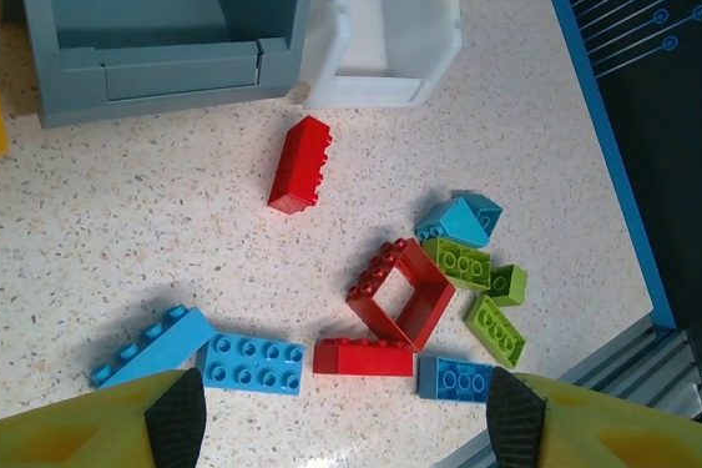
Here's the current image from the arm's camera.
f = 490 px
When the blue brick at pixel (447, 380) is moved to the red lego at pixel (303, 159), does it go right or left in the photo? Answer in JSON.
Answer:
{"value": "left"}
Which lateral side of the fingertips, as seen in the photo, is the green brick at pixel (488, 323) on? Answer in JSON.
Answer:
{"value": "right"}
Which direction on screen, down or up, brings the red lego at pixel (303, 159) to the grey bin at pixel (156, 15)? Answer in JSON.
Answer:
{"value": "up"}
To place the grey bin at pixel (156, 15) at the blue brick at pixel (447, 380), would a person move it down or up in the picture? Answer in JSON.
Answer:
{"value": "down"}
